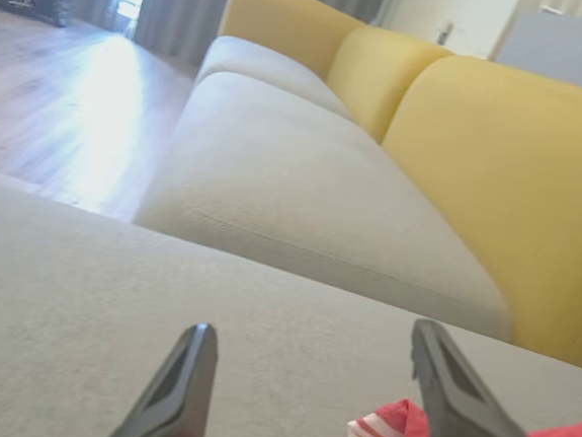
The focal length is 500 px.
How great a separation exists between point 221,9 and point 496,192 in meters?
3.004

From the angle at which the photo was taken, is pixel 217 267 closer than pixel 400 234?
Yes

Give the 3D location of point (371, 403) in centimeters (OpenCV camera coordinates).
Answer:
(5.3, 12.0, 30.7)

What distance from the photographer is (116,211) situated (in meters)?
1.269

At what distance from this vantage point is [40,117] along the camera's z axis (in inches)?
64.27

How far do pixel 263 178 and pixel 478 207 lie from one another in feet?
1.658

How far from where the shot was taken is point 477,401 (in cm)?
7.8

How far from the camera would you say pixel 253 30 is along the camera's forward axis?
2810 mm

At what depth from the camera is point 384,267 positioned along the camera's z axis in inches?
26.13

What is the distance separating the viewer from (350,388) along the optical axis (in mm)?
311

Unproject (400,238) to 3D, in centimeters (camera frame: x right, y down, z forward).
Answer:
(16.0, 3.0, 72.4)

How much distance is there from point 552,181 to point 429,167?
464 mm

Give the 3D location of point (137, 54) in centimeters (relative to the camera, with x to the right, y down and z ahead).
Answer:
(-90.9, -95.9, 313.6)

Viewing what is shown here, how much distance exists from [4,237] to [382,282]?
449 mm

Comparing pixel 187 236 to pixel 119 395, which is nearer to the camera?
pixel 119 395

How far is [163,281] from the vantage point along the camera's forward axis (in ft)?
1.178

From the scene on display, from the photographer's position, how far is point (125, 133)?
1813mm

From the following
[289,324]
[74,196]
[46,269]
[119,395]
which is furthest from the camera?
[74,196]

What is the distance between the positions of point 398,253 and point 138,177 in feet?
3.370

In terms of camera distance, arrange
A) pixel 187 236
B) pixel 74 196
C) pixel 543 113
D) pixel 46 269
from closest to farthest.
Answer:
pixel 46 269 → pixel 187 236 → pixel 543 113 → pixel 74 196

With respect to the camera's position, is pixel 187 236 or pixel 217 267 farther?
pixel 187 236

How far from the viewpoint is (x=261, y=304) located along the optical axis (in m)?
0.377

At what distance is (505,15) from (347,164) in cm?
122.9
